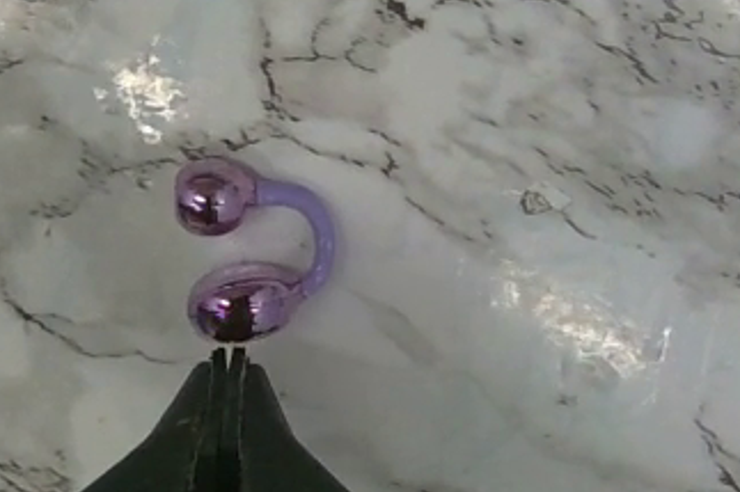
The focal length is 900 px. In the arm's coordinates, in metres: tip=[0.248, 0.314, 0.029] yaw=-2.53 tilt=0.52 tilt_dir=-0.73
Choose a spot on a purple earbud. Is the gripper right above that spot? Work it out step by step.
Purple earbud: pixel (243, 303)
Spot straight below the gripper: (240, 354)
Gap right in the picture ≈ 0.001 m
Gap up in the picture ≈ 0.010 m
Picture right, in the arm's axes = (cos(yaw), sin(yaw)) = (cos(-2.53), sin(-2.53)) = (-0.819, -0.574)
Picture up, in the arm's axes = (-sin(yaw), cos(yaw)) = (0.574, -0.819)
Move = gap right × picture right + gap up × picture up = 0.001 × (-0.819, -0.574) + 0.010 × (0.574, -0.819) = (0.005, -0.009) m
Target = tip + move = (0.248, 0.314) + (0.005, -0.009) = (0.253, 0.305) m
Distance to move = √(0.005² + (-0.009)²) = 0.010 m
Lined up (within 0.02 m)? 0.010 < 0.02, so yes
